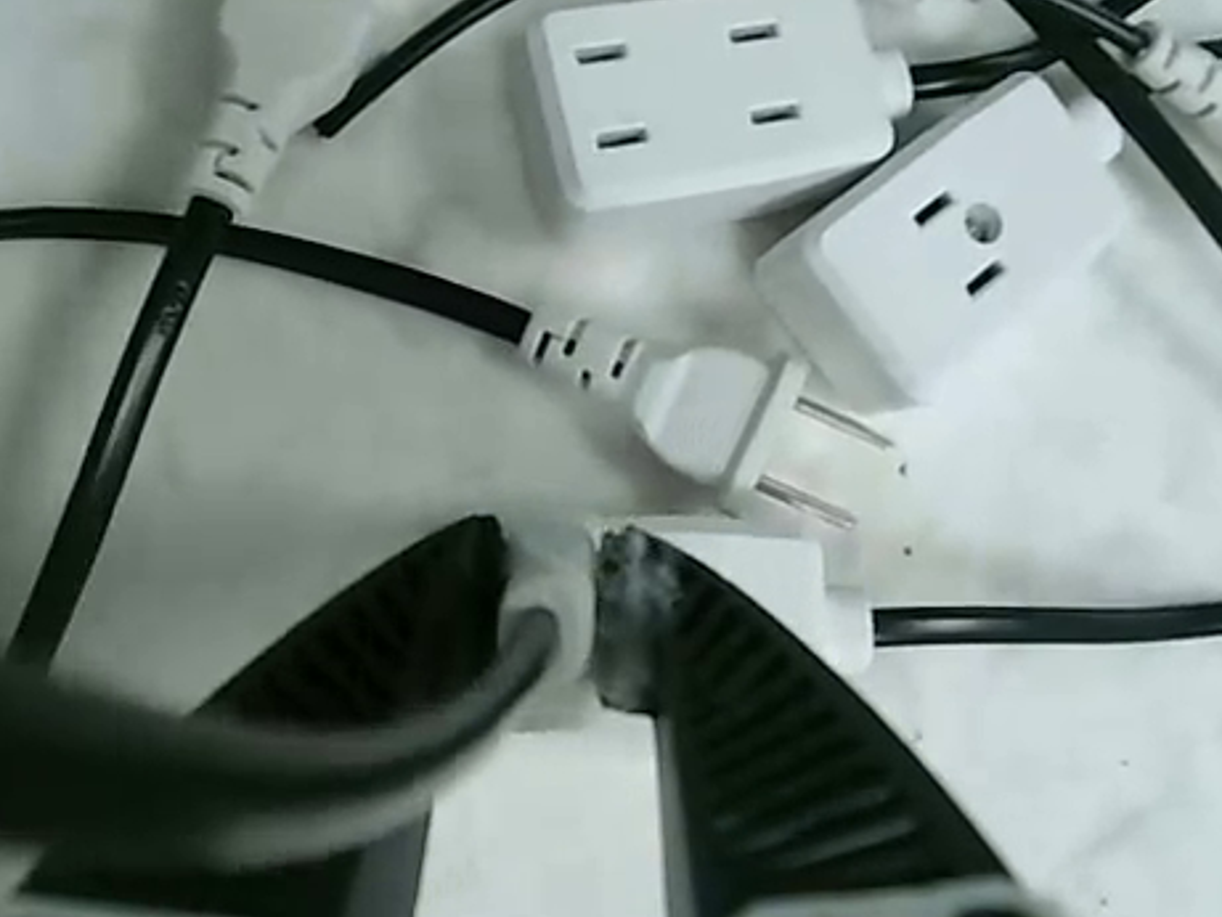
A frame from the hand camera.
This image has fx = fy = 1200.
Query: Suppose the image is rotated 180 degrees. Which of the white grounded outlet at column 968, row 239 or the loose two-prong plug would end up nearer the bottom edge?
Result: the white grounded outlet
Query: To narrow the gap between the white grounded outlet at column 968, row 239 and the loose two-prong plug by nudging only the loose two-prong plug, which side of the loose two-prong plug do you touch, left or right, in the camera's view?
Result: left
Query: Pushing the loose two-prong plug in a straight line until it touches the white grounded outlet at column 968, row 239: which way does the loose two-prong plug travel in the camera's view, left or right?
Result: right
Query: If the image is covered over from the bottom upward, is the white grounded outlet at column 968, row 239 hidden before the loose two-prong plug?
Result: no
